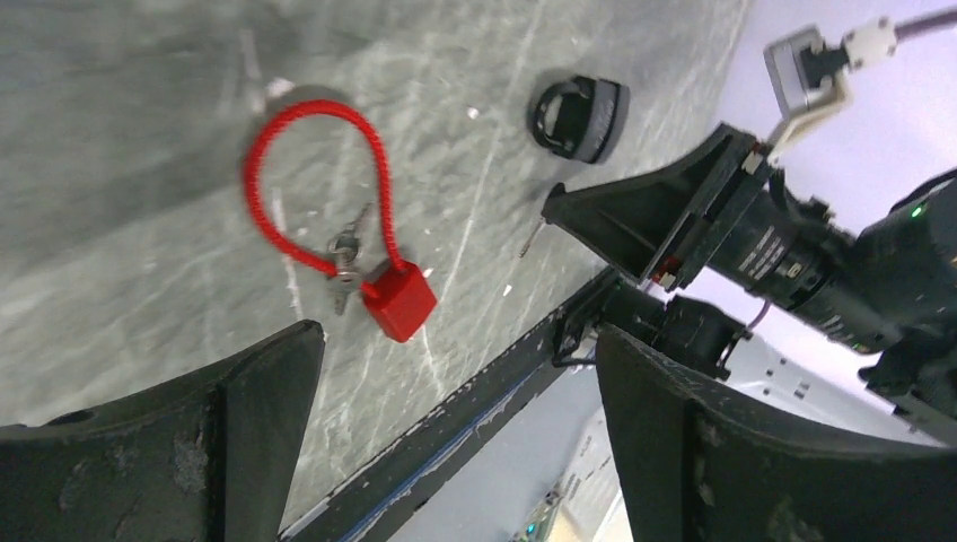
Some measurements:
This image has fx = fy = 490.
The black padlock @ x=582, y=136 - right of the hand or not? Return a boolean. True
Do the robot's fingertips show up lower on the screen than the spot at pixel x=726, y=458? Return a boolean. False.
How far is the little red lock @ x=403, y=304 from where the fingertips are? 11.2 cm.
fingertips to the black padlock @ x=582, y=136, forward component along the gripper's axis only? 19.0 cm.
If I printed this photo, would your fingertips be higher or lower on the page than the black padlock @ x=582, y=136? Lower.
